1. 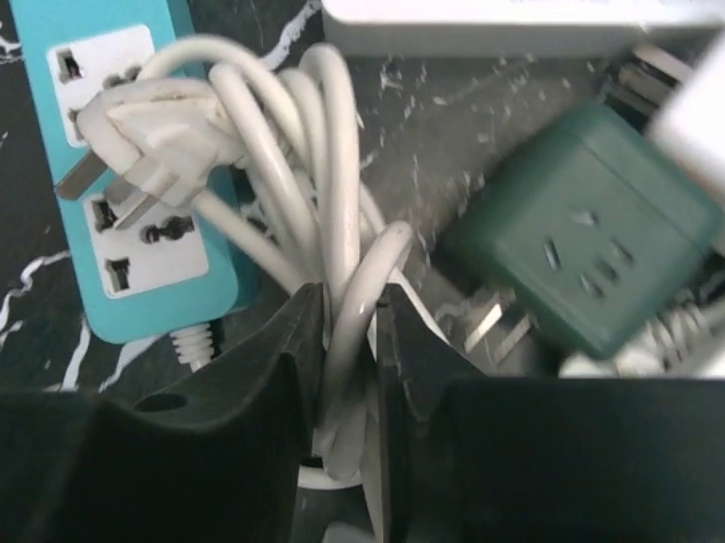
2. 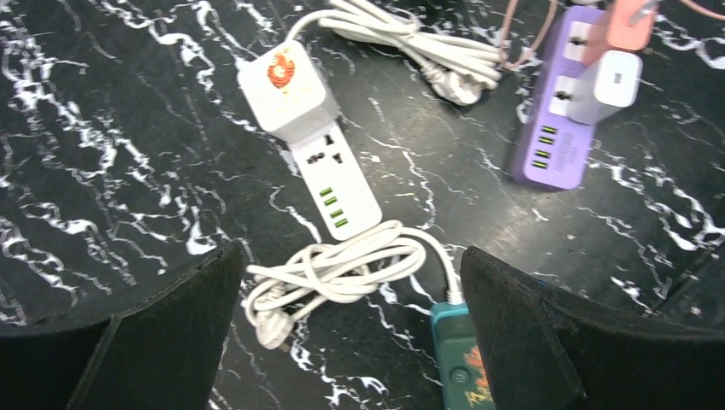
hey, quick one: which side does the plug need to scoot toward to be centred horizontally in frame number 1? left
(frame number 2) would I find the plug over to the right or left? right
